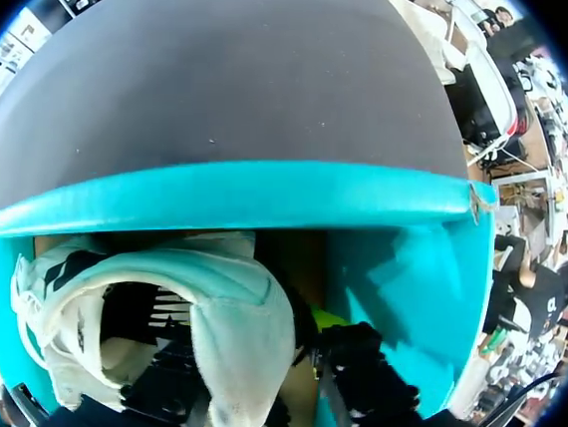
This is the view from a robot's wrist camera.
What is the true 3D distance from the shoe at (241,330) to the spot at (436,163)? Measure in inches. Just the number.
10.2

Tell me the distance between the spot at (329,161) and the spot at (244,352). Measure in inches. Just the number.
6.3

Tell me the distance from the camera to the shoe at (241,330). Measure in inches. Just the number.
2.2

